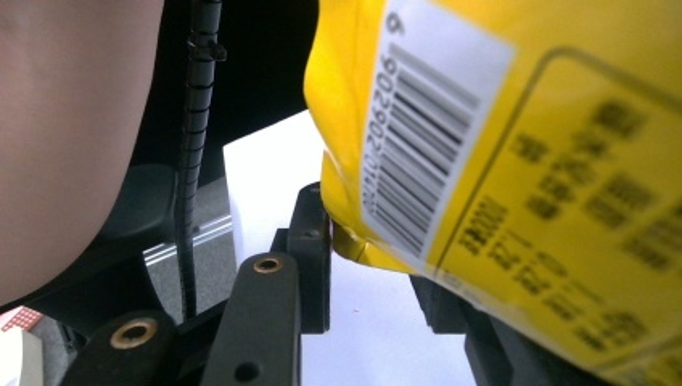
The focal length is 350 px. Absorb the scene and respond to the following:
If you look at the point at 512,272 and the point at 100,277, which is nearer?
the point at 512,272

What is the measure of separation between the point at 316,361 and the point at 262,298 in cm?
15.9

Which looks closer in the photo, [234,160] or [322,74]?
[322,74]

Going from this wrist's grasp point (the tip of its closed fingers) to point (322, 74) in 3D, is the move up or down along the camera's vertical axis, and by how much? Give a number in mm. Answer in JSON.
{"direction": "up", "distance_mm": 36}

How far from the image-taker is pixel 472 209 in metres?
0.060

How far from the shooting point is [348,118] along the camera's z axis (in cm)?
7.8

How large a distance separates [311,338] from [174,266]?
1.138 metres

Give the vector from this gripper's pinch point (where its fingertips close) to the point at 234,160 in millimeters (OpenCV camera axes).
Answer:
(-119, -44, 252)

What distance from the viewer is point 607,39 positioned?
4.0 centimetres

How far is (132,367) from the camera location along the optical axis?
0.054m

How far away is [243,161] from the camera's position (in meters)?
0.359

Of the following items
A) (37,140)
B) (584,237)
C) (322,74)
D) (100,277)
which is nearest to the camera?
(584,237)

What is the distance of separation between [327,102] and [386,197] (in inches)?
1.03

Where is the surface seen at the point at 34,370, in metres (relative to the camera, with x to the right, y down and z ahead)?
(-0.892, 0.518, 1.017)

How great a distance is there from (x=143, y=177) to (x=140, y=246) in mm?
63

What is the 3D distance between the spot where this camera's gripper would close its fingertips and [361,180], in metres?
0.033

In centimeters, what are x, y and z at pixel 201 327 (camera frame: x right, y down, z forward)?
(-2.9, 2.8, 7.4)

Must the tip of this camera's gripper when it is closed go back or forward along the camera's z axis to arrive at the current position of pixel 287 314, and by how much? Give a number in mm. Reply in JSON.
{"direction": "back", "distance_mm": 49}

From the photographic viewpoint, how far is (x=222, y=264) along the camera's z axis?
3.804ft

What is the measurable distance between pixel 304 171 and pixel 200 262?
1.002 meters

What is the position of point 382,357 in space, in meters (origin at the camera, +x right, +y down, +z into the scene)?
(0.024, 0.093, 0.197)

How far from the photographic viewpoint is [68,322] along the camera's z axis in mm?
301

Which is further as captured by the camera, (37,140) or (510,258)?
(37,140)

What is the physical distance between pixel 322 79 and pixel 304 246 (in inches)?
1.59

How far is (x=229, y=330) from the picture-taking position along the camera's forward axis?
0.060 metres

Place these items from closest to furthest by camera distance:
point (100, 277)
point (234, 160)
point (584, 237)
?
point (584, 237) < point (100, 277) < point (234, 160)

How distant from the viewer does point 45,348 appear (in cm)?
109.8
